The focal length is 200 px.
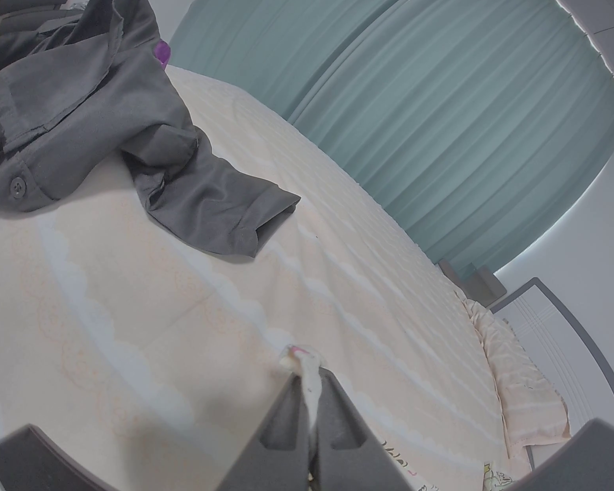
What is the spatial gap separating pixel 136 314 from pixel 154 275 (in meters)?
0.03

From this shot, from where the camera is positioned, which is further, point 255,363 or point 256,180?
point 256,180

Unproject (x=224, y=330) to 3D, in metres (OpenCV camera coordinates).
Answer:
(-0.051, 0.051, 0.113)

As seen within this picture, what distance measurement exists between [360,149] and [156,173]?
48.55 inches

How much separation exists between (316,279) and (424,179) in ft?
4.05

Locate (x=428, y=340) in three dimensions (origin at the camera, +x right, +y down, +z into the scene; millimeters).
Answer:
(204, 156, 286)

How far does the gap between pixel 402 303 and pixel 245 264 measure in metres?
0.27

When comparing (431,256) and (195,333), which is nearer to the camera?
(195,333)

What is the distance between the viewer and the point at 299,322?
0.15 m

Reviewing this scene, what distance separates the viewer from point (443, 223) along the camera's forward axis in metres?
1.17

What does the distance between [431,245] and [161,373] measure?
4.878 feet

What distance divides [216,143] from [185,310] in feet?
0.89

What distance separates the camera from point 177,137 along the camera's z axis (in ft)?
0.45

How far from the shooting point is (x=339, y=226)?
1.193ft

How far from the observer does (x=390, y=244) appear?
55.0cm

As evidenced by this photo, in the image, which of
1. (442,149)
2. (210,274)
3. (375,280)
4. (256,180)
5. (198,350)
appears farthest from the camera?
(442,149)

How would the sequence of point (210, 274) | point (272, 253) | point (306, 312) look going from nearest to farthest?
1. point (210, 274)
2. point (306, 312)
3. point (272, 253)

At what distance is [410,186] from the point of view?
1.16 meters

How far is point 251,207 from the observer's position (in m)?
0.17

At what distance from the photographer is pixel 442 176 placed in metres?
1.07

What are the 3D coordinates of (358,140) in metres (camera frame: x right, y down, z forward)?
(0.304, -0.642, 1.152)

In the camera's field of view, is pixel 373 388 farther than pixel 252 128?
No

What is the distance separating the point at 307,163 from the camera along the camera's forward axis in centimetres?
56.2
